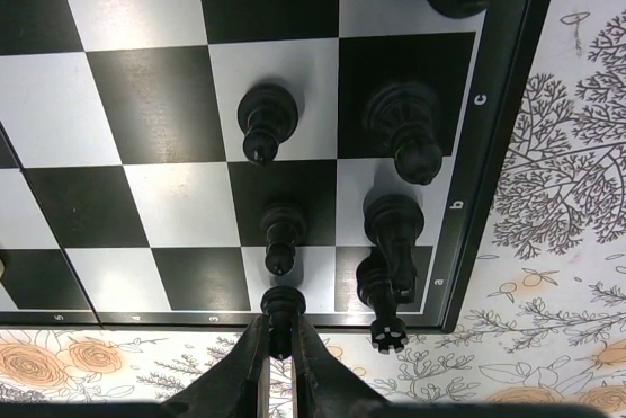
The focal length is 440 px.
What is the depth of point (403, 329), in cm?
13.5
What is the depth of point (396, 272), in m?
0.116
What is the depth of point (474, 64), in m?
0.106
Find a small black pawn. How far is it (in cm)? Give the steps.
Pixel: (268, 114)
Edge pixels: (239, 123), (296, 123)
Apparent size = 296 - 239 = 57 px
True size ≈ 1.5 cm
Depth = focal length × true size / apparent size = 440 × 1.5 / 57 = 11.6 cm
